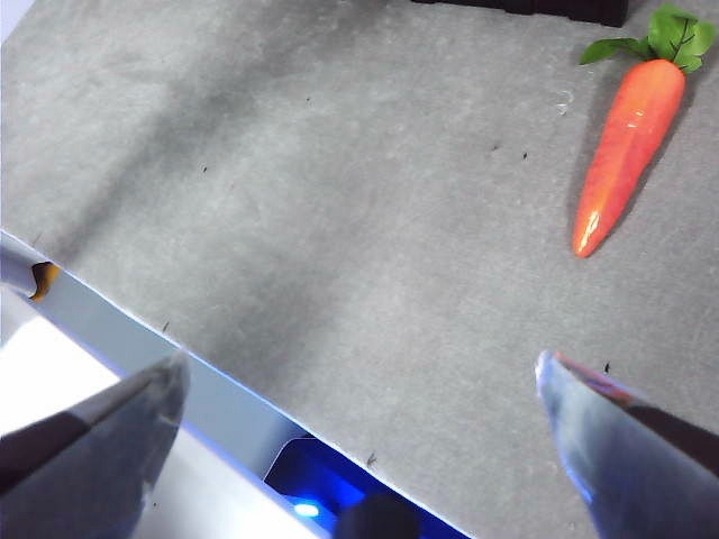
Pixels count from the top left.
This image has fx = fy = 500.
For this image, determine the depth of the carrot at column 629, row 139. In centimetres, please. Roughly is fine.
33 cm
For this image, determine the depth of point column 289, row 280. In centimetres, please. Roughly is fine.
42 cm
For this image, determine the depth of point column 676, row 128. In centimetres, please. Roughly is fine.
35 cm
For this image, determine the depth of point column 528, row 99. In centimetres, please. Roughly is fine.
40 cm
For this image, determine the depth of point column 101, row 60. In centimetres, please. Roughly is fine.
62 cm
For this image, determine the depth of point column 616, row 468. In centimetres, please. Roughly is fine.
10 cm
